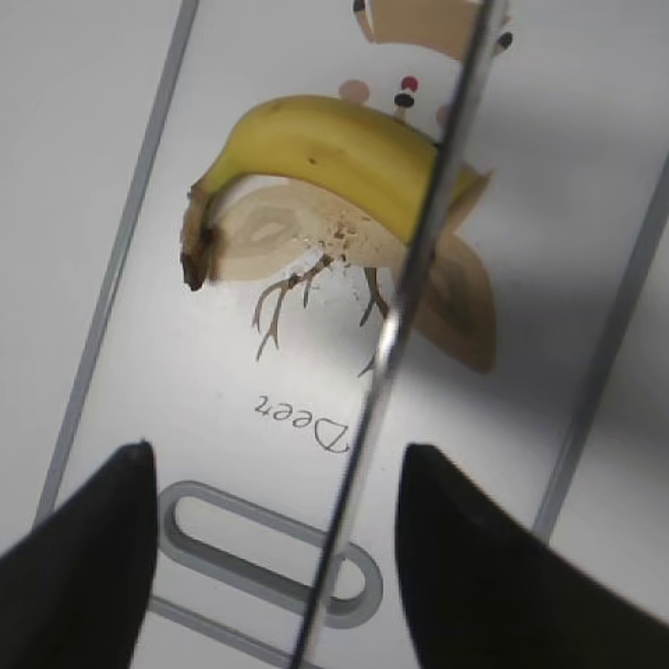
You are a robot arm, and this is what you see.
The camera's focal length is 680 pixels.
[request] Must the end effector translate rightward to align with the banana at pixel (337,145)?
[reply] Yep
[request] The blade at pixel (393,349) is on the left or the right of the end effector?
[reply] Right
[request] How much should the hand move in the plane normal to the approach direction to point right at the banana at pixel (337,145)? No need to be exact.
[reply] Right: 3 cm / up: 4 cm
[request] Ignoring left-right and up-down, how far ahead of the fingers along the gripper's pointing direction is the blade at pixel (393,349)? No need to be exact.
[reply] Approx. 18 cm
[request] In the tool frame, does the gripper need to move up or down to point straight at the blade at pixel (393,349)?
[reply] Down
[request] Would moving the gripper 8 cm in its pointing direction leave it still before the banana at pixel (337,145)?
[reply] Yep
